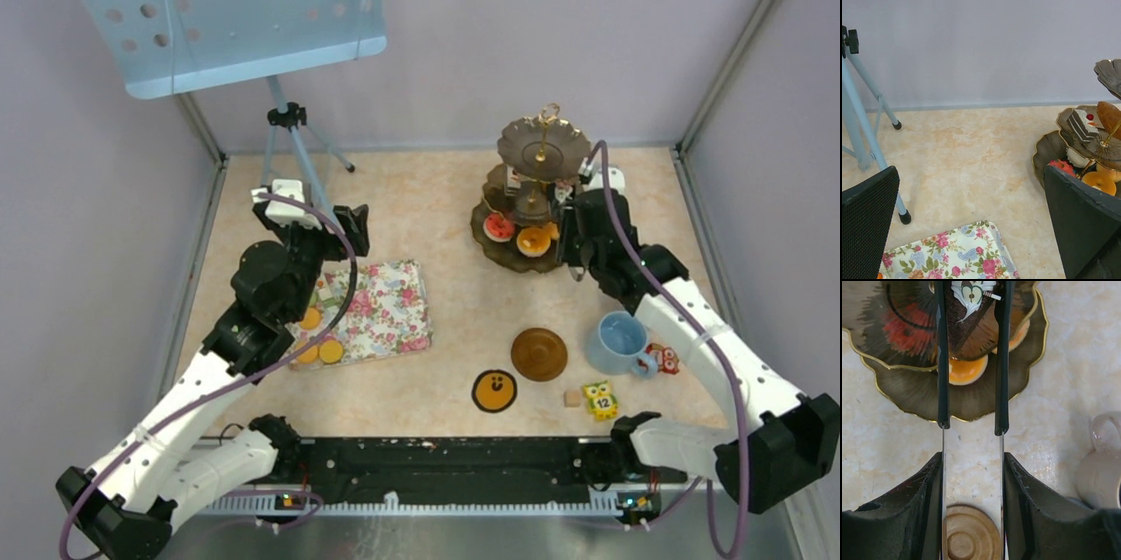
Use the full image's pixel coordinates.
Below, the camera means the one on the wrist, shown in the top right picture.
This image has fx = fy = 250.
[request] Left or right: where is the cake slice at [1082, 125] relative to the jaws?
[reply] Right.
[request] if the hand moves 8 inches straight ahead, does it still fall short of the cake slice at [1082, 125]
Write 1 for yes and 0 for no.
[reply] 1
